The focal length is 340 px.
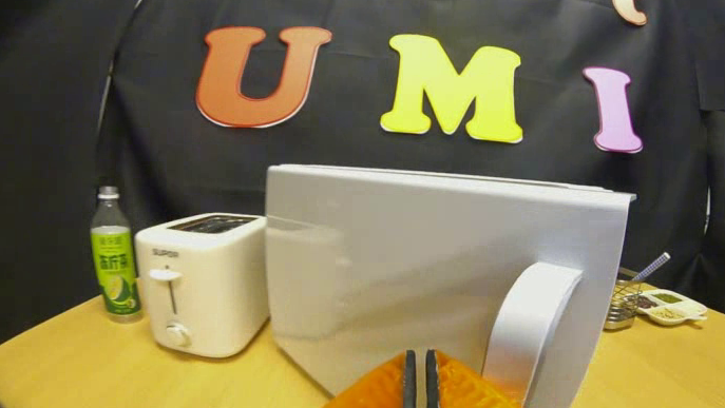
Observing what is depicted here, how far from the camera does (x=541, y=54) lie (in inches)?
26.90

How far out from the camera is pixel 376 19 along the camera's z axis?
698 mm

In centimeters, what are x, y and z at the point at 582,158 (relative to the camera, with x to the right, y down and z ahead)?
(51.1, -12.6, 66.7)

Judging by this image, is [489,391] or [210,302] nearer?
[489,391]

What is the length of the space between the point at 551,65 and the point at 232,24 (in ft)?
2.608

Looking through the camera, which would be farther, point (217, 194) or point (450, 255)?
point (217, 194)

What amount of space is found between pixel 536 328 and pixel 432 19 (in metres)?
0.830

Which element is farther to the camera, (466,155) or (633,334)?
(466,155)

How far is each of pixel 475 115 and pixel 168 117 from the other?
0.702 m

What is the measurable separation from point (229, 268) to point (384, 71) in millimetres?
584

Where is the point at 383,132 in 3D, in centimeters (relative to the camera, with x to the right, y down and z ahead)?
(4.2, -17.5, 70.9)

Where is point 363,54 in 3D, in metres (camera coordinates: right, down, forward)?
(-0.012, -0.384, 0.700)

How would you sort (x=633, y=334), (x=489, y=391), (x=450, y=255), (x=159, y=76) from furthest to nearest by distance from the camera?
1. (x=159, y=76)
2. (x=633, y=334)
3. (x=450, y=255)
4. (x=489, y=391)

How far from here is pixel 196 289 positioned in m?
0.307

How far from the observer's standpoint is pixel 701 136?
594mm

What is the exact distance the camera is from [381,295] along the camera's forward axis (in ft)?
0.633

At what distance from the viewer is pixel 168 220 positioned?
2.235 feet

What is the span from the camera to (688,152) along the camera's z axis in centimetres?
60.7

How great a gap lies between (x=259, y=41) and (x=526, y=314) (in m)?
0.798

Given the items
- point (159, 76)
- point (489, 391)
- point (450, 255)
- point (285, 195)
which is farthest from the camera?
point (159, 76)

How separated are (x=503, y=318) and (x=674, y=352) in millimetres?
432

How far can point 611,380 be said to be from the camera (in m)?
0.256

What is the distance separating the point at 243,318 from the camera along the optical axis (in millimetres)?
350
